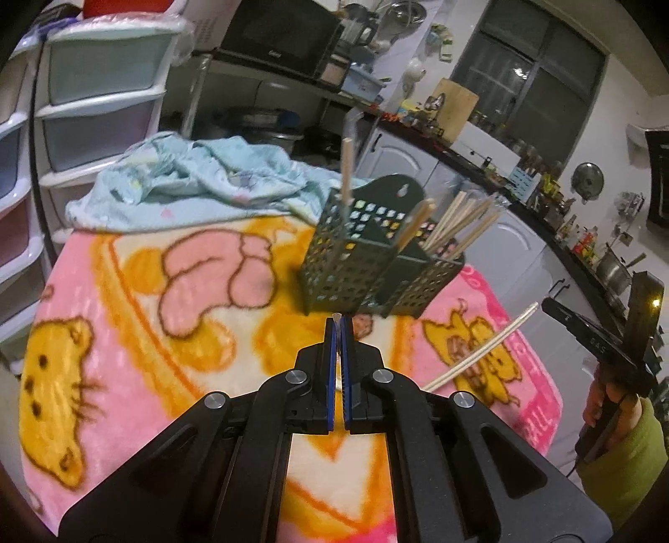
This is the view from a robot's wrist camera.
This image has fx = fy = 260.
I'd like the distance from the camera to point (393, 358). Its depth is about 28 cm.
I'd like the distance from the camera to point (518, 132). Its depth is about 140 cm.
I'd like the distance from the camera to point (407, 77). Its depth is about 141 cm.
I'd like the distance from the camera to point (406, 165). Its depth is about 138 cm.
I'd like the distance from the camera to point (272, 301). Its depth is about 27 cm.
